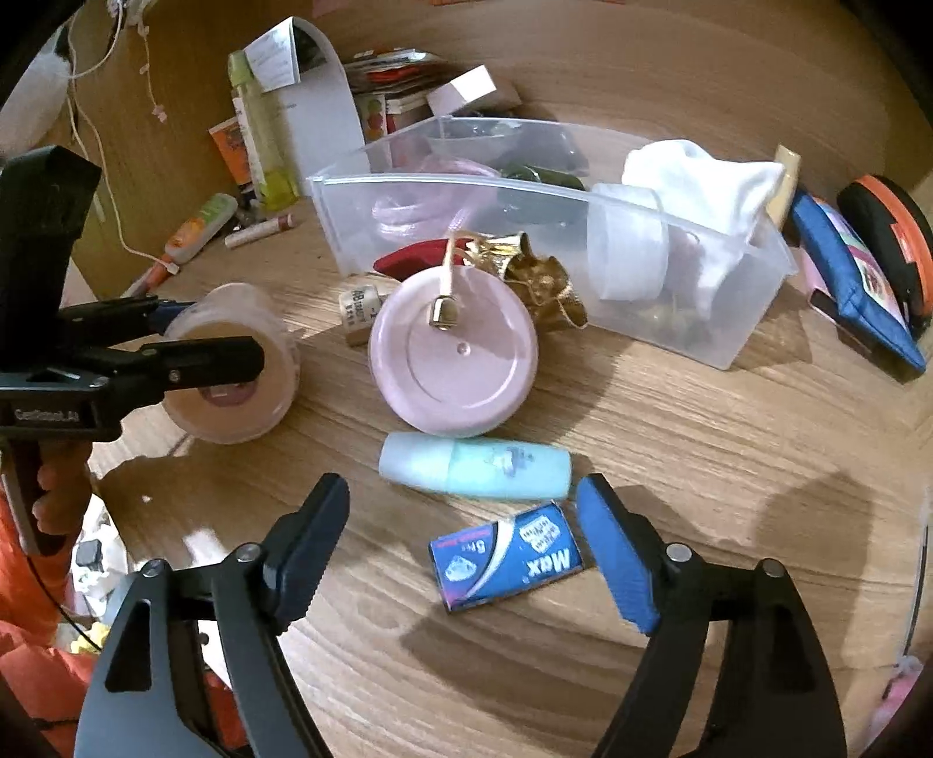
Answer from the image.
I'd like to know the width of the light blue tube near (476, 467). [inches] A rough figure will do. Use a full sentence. From the image, the width of the light blue tube near (476, 467) is estimated at 1 in.
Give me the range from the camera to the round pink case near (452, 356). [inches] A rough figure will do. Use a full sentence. Measured from the camera, the round pink case near (452, 356) is 5 in away.
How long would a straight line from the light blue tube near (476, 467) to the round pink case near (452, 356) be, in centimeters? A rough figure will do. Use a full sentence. Measured point to point, the light blue tube near (476, 467) and the round pink case near (452, 356) are 4 cm apart.
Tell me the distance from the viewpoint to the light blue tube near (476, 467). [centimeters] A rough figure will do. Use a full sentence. Measured from the camera, the light blue tube near (476, 467) is 12 cm away.
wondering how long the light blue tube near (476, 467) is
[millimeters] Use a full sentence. The length of the light blue tube near (476, 467) is about 71 mm.
